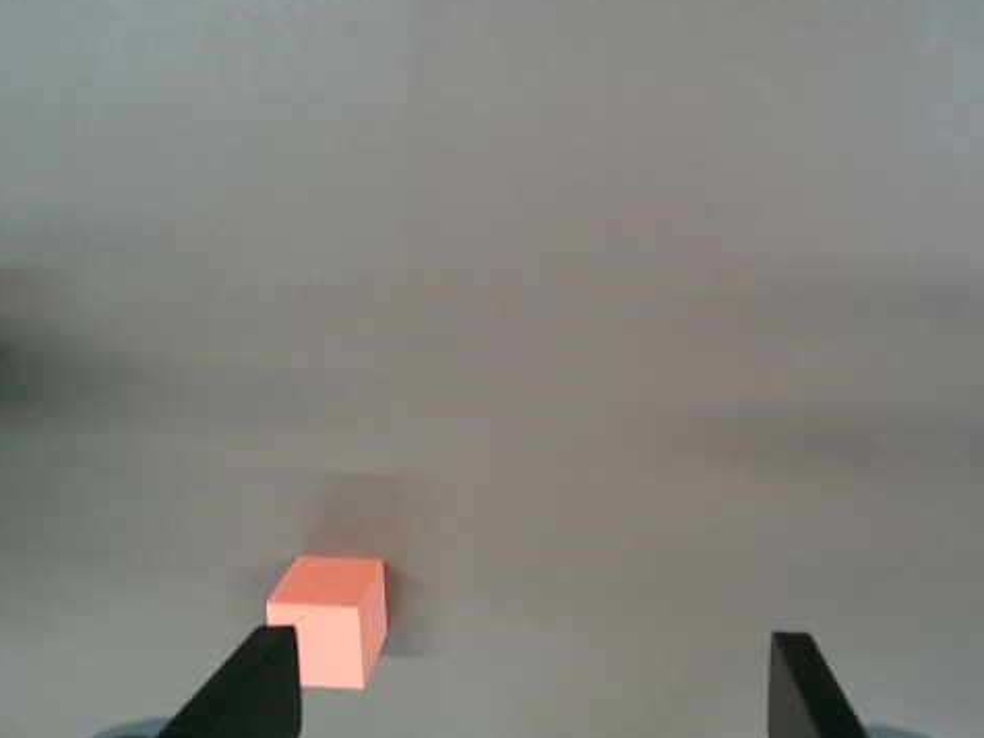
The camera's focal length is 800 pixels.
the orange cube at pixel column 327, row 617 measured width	0.08 m
